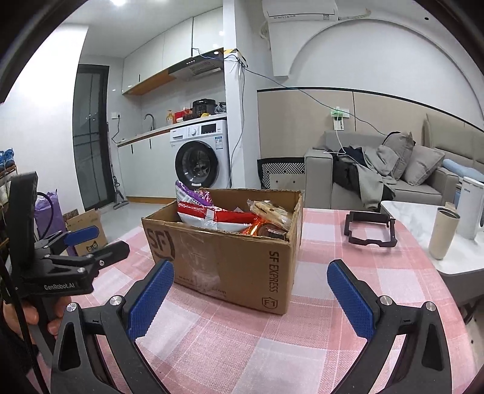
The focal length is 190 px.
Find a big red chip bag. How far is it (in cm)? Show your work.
Position in the image: (214, 218)
Edge pixels: (178, 212), (251, 223)
Size in pixels = sqrt((251 - 178)^2 + (223 - 212)^2) = 74 px
Real size ≈ 8.5 cm
Depth = focal length * real size / size in pixels = 190 * 8.5 / 74 = 21.8 cm
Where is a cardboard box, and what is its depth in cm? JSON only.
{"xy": [249, 271], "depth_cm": 17.7}
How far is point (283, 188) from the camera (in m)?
2.061
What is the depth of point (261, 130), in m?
1.914
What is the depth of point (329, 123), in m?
1.647
